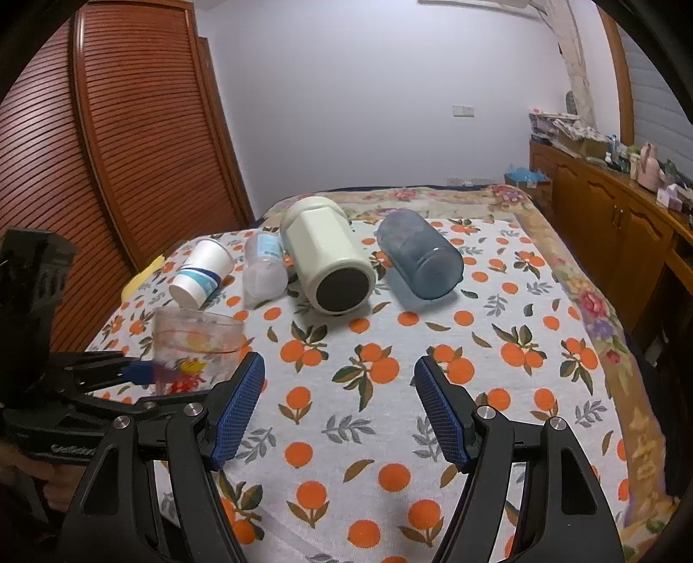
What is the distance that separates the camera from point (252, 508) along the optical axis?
129 millimetres

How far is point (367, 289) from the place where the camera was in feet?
0.856

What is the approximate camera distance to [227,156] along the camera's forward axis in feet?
3.984

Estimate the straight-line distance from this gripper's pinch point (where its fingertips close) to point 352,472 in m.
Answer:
0.091

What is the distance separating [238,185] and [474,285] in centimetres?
141.7

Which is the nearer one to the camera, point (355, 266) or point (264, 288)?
point (355, 266)

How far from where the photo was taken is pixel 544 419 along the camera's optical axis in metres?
0.139

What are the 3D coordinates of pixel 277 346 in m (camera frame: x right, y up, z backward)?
(-0.060, -0.058, -0.253)

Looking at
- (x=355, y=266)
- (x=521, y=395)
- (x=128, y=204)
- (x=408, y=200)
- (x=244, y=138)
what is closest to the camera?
(x=521, y=395)

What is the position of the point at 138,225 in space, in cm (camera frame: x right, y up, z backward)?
(-71.5, 21.9, -73.6)

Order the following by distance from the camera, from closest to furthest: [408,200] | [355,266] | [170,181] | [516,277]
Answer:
1. [355,266]
2. [516,277]
3. [170,181]
4. [408,200]

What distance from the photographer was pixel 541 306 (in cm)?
22.7

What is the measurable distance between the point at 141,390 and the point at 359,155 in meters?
2.155

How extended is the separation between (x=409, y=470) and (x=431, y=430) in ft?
0.112

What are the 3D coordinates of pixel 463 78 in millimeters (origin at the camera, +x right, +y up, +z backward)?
(948, 1585, -1391)

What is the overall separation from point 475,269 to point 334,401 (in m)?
0.229

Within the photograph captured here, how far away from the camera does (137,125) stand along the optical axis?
643 mm

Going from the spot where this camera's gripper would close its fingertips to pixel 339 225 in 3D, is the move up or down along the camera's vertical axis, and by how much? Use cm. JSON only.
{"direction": "up", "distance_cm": 10.2}

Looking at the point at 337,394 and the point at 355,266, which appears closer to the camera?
the point at 337,394

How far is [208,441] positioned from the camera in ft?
0.212

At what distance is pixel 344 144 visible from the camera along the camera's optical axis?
194.1 cm

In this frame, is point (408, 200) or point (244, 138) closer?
point (408, 200)

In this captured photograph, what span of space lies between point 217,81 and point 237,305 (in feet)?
8.117

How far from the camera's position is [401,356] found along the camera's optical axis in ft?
0.726

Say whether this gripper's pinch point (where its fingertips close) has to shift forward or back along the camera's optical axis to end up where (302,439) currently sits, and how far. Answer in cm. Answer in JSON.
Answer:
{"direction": "forward", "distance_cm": 4.4}

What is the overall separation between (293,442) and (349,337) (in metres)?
0.112

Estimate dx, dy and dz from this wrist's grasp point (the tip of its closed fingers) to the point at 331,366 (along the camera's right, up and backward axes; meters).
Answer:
(-0.007, -0.032, -0.096)
